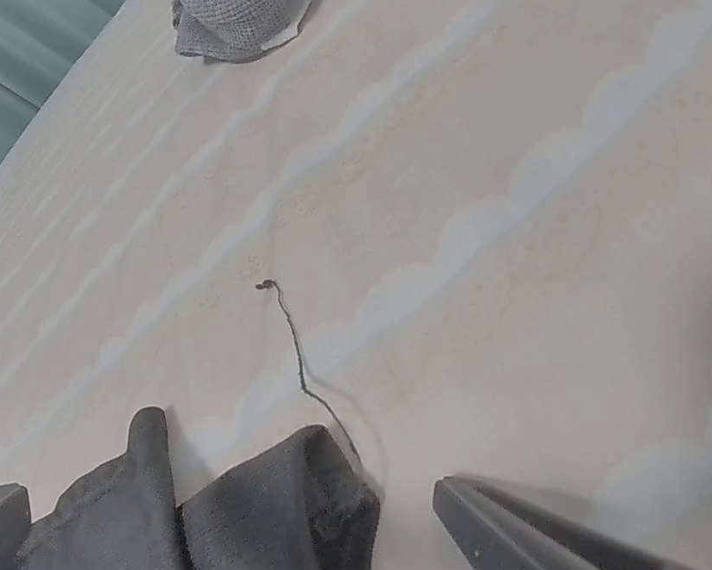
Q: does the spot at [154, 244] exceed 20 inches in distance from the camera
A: No.
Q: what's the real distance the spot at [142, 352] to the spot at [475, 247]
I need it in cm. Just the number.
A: 15.0
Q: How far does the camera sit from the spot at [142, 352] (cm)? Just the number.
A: 18.8
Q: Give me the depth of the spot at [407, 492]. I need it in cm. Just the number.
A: 10.9
